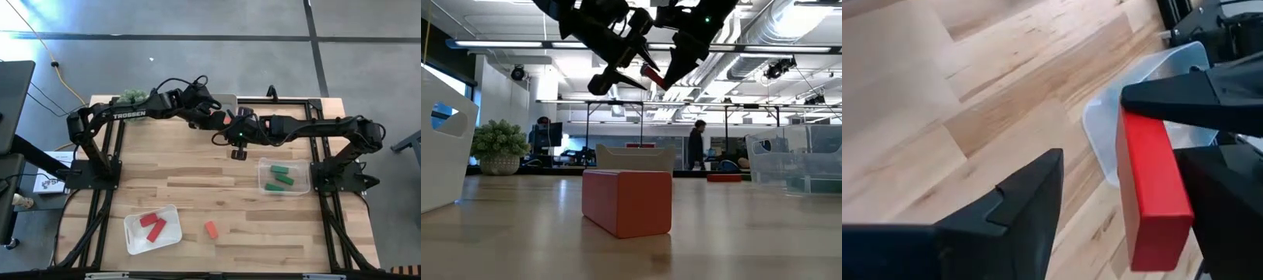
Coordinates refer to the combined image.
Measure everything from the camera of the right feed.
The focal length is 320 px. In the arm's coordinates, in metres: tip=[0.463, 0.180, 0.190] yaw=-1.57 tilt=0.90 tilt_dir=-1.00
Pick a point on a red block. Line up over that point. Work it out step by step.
Red block: at (1149, 179)
Spot straight below the gripper: (1126, 165)
Gap right in the picture ~ -0.003 m
Gap up in the picture ~ -0.004 m
Picture right, in the arm's axes = (cos(yaw), sin(yaw)) = (cos(-1.57), sin(-1.57)) = (0.001, -1.000)
Picture up, in the arm's axes = (-sin(yaw), cos(yaw)) = (1.000, 0.001)
Move = gap right * picture right + gap up * picture up = -0.003 * (0.001, -1.000) + (-0.004) * (1.000, 0.001) = (-0.004, 0.003) m
Target = tip + move = (0.463, 0.180) + (-0.004, 0.003) = (0.459, 0.183) m
Length of the move = sqrt((-0.004)**2 + 0.003**2) = 0.005 m
Lined up to begin with (within 0.02 m)? 0.005 < 0.02, so yes
